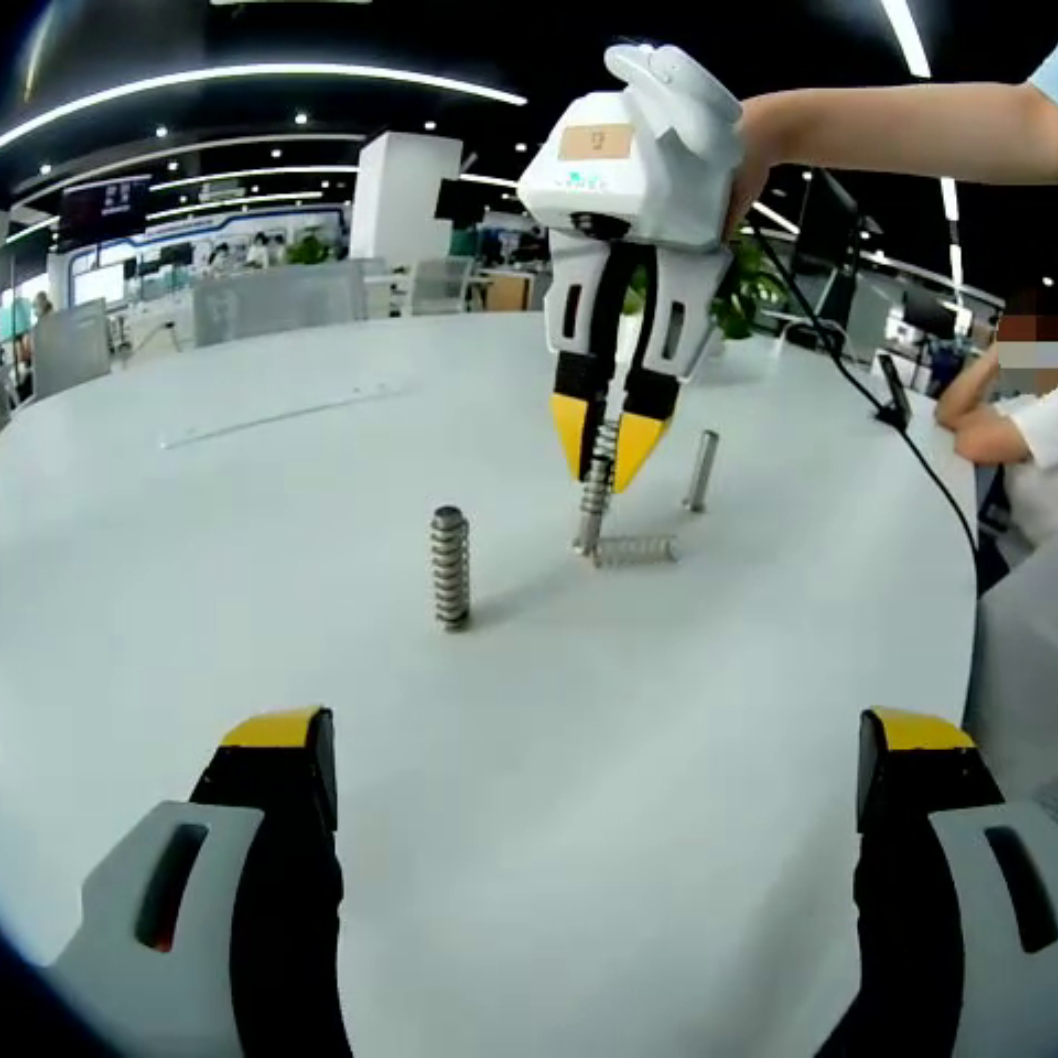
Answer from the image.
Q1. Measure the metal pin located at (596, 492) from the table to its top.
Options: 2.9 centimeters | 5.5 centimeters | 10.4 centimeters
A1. 5.5 centimeters

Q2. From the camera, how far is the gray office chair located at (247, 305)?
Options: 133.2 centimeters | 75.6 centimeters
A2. 75.6 centimeters

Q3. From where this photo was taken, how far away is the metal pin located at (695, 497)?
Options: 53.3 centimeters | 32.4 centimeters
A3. 32.4 centimeters

